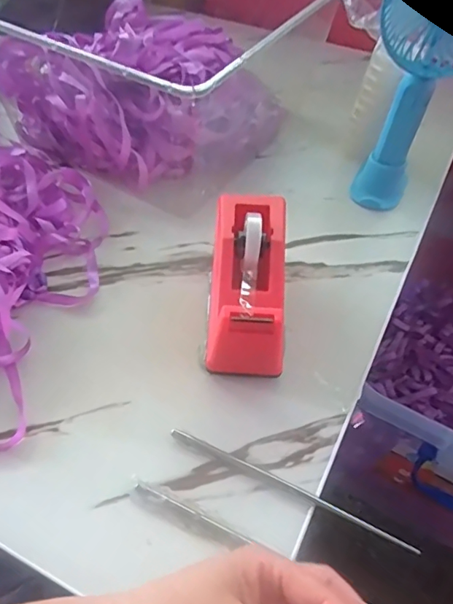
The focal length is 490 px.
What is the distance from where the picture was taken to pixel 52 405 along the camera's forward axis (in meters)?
0.371

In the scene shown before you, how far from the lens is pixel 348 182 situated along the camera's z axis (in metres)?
0.595

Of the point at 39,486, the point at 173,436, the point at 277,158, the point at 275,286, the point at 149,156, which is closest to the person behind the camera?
the point at 39,486

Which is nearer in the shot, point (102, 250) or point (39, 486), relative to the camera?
point (39, 486)

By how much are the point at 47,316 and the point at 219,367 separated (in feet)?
0.537

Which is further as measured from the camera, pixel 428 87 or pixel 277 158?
pixel 277 158

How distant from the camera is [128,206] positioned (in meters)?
0.532

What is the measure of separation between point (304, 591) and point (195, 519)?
0.118m

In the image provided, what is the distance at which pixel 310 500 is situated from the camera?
1.117 ft

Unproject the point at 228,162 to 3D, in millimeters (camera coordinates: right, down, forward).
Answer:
(0, -147, 562)

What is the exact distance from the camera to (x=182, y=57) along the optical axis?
0.557 m

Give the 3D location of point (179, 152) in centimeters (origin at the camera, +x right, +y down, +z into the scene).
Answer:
(-5.1, -15.4, 54.2)

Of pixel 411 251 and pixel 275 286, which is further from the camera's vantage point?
pixel 411 251

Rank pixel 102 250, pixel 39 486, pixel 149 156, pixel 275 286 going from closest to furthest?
pixel 39 486 < pixel 275 286 < pixel 102 250 < pixel 149 156

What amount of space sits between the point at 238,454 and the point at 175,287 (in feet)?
0.570

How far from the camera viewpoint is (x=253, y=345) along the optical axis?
374mm

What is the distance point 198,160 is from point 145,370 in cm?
25.4

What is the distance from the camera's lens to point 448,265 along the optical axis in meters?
0.891

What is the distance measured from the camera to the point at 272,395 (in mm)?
396

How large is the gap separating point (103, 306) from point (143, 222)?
0.384 feet

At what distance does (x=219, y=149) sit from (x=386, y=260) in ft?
0.688

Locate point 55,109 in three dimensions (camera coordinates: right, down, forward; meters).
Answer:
(-0.179, -0.197, 0.531)

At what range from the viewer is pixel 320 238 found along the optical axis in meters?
0.523
